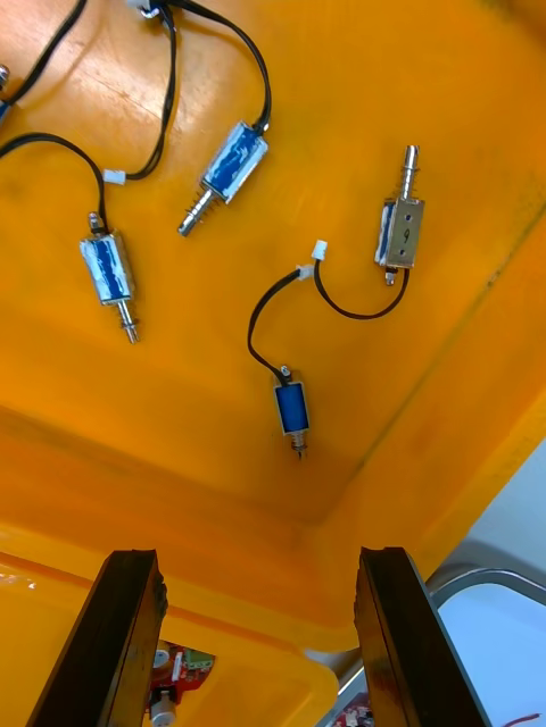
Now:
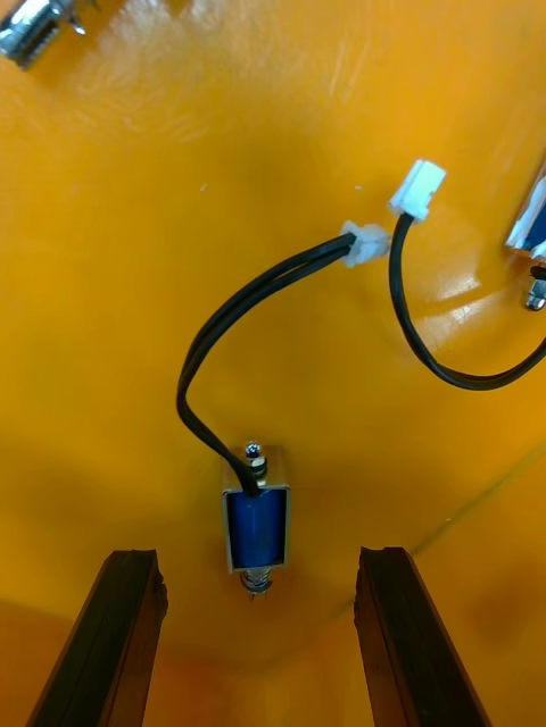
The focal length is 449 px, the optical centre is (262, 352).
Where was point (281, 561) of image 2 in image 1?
[307, 426]
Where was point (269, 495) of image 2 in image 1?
[293, 387]
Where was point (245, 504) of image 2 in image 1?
[284, 393]
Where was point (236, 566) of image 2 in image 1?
[286, 430]
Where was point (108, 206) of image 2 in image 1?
[212, 275]
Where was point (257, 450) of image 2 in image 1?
[286, 369]
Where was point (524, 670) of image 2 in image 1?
[430, 457]
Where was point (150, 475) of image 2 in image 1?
[240, 393]
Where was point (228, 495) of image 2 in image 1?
[276, 389]
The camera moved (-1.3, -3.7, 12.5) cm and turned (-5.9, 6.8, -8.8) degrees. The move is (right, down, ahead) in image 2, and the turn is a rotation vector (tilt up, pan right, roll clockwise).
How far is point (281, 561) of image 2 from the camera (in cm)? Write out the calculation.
Match in image 1: (307, 426)
Lens distortion: small
Without the rotation = (307, 426) rotated by (5.9, -6.8, 8.8) degrees = (245, 381)
Parallax in y = 381 - 561 = -180 px
Pixels from centre = 381 - 352 = 29 px
Depth = (focal length * move down - pixels from centre * move ahead) / parallax = (449 * (-3.7) - 29 * 12.5) / (-180) = (-1661.3 - 362.5) / (-180) = -2023.8 / (-180) = 11.2 cm
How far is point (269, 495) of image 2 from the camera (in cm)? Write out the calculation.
Match in image 1: (293, 387)
Lens distortion: small
Without the rotation = (293, 387) rotated by (5.9, -6.8, 8.8) degrees = (238, 341)
Parallax in y = 341 - 495 = -154 px
Pixels from centre = 341 - 352 = -11 px
Depth = (focal length * move down - pixels from centre * move ahead) / parallax = (449 * (-3.7) - (-11) * 12.5) / (-154) = (-1661.3 - (-137.5)) / (-154) = -1523.8 / (-154) = 9.9 cm
